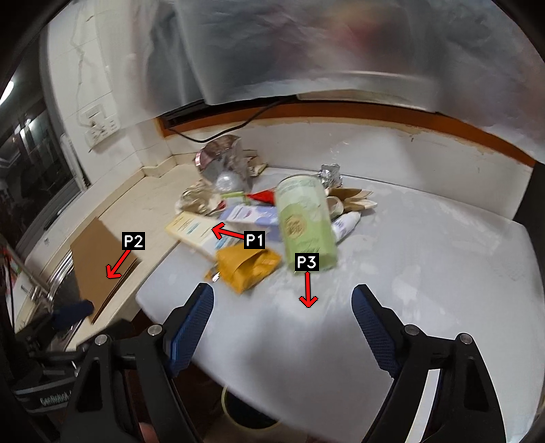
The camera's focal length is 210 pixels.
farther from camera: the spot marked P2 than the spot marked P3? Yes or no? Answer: yes
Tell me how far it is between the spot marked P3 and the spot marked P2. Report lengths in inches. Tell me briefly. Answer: 15.3 inches or so.
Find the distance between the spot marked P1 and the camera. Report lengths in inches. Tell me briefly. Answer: Roughly 11.3 inches.
